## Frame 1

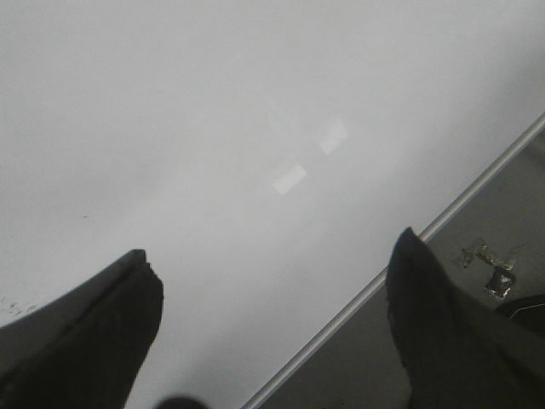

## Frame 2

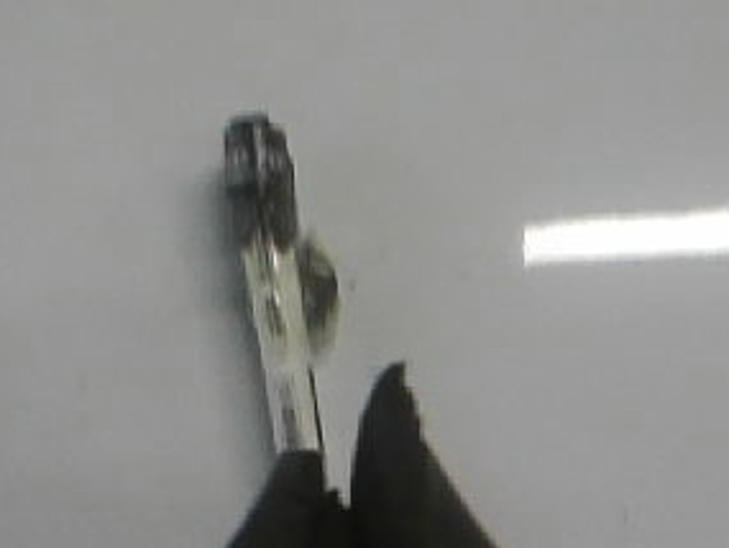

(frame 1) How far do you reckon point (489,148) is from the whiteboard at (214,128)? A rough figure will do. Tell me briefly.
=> It's about 306 mm.
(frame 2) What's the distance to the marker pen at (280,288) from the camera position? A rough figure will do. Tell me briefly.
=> It's 381 mm away.
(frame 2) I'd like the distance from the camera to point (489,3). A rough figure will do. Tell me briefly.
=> The camera is 400 mm from point (489,3).
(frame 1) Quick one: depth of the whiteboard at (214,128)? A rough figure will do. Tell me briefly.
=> Roughly 294 mm from the viewpoint.
